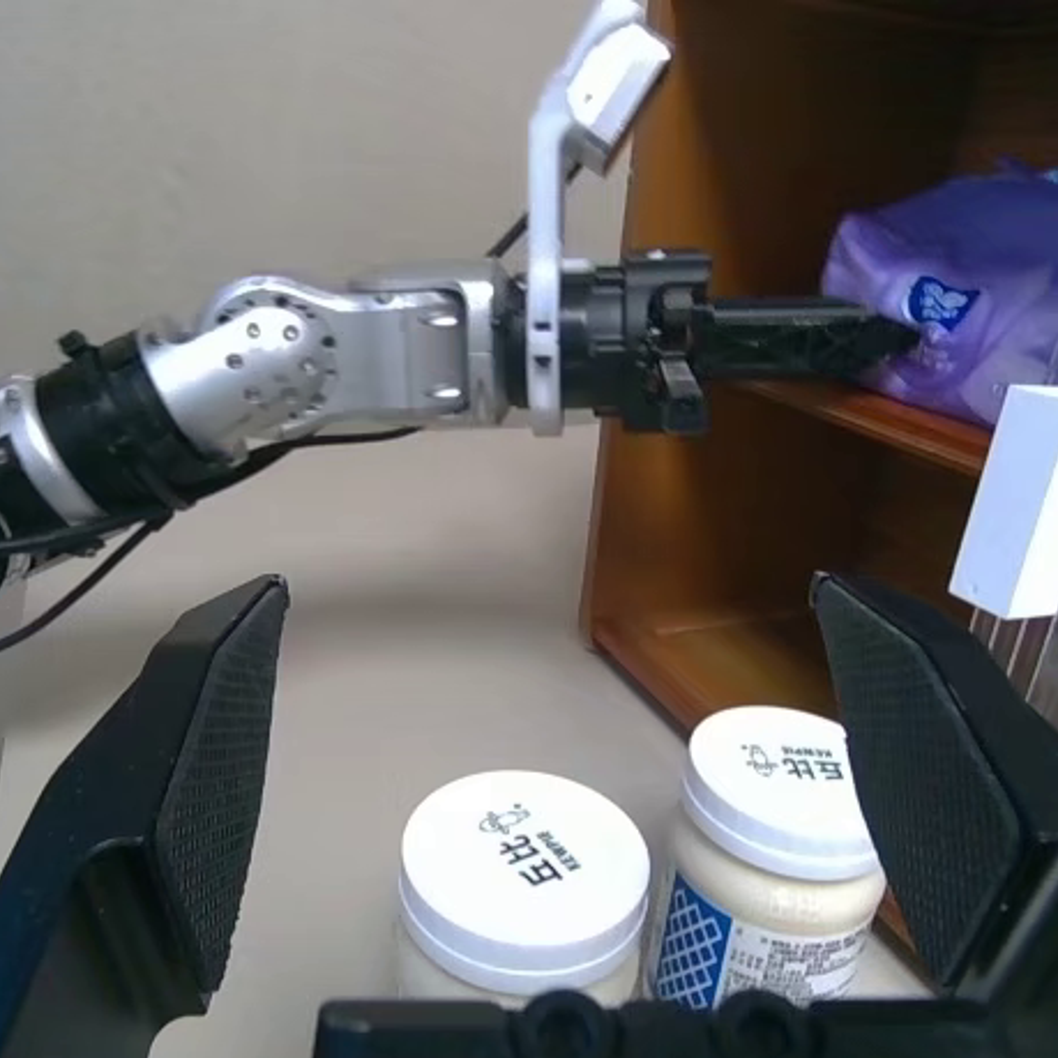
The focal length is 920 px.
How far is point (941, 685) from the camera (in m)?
0.08
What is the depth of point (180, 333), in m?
0.31
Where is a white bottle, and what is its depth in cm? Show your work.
Position in the image: (524, 877)
Edges: (402, 884), (646, 895)
Span in the image = √((646 - 402)² + (895 - 884)²) = 244 px
True span ≈ 4.9 cm
Depth = focal length · true span / span in the image = 920 · 4.9 / 244 = 18.5 cm
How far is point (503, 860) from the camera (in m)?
0.19
